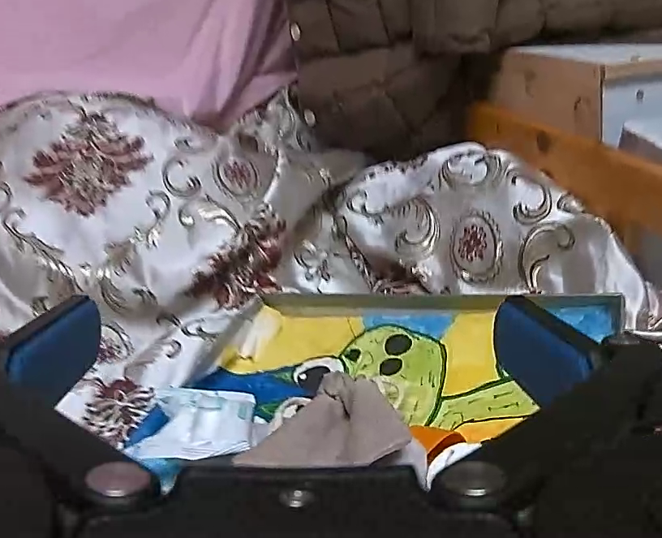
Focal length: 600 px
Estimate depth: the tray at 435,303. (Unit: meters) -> 0.558
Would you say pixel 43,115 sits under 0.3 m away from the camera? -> no
